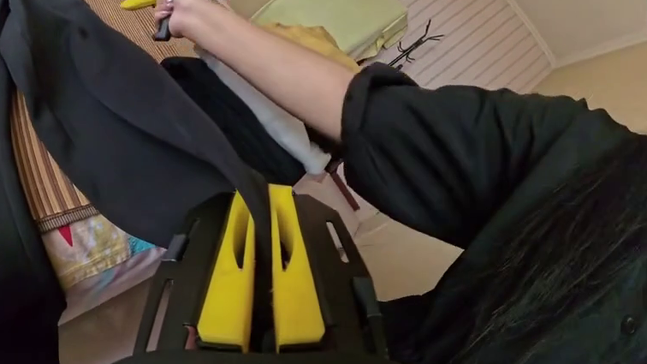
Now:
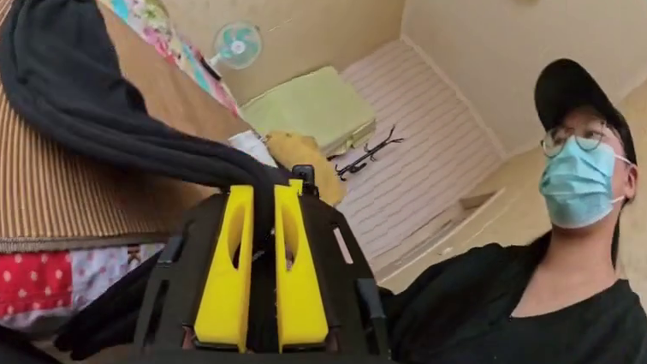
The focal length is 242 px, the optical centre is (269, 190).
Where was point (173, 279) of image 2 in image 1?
on the gripper
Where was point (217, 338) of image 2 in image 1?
on the gripper
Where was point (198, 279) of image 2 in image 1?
on the gripper
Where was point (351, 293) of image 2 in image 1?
on the gripper
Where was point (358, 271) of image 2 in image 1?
on the gripper
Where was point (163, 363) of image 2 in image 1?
on the gripper
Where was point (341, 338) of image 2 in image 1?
on the gripper
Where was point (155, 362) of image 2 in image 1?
on the gripper
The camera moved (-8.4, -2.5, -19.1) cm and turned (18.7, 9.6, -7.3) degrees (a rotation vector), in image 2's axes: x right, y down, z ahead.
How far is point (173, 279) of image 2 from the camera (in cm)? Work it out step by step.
Match in image 1: it moves with the camera, so can't triangulate
Estimated depth ≈ 7.3 cm
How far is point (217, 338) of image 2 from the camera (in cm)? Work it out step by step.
Match in image 1: it moves with the camera, so can't triangulate
Estimated depth ≈ 6.0 cm
